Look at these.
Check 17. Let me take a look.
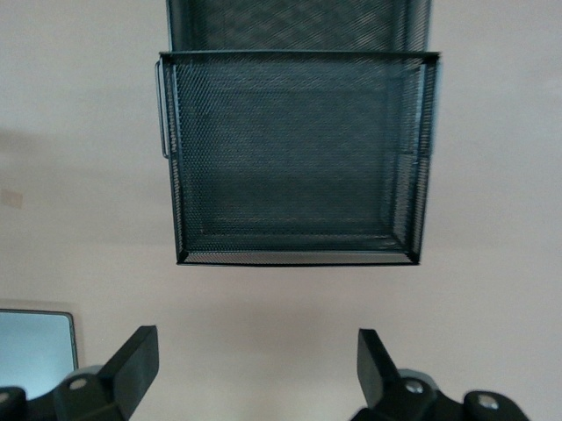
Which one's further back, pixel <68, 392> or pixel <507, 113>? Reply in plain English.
Pixel <507, 113>, it's more distant.

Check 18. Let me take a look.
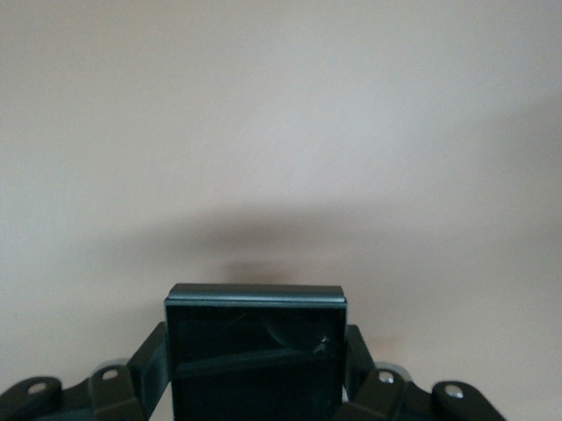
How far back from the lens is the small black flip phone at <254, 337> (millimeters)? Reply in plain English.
Around 136 millimetres.

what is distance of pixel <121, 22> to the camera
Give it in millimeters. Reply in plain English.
It's about 243 millimetres away.

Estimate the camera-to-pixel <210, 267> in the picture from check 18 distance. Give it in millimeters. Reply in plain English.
255 millimetres or so.

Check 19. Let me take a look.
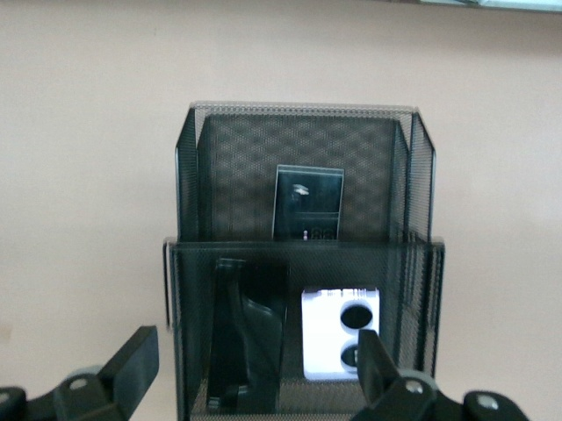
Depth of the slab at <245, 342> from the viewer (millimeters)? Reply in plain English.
Roughly 350 millimetres.

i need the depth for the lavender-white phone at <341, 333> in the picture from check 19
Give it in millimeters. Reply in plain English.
Maybe 332 millimetres.

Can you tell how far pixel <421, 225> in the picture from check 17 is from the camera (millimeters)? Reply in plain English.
About 338 millimetres.

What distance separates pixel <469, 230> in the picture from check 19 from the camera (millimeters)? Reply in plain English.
It's about 464 millimetres away.

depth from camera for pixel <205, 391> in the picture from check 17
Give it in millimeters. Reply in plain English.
It's about 555 millimetres away.

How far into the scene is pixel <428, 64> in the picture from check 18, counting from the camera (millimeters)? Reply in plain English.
Pixel <428, 64> in the picture from check 18 sits about 242 millimetres away.

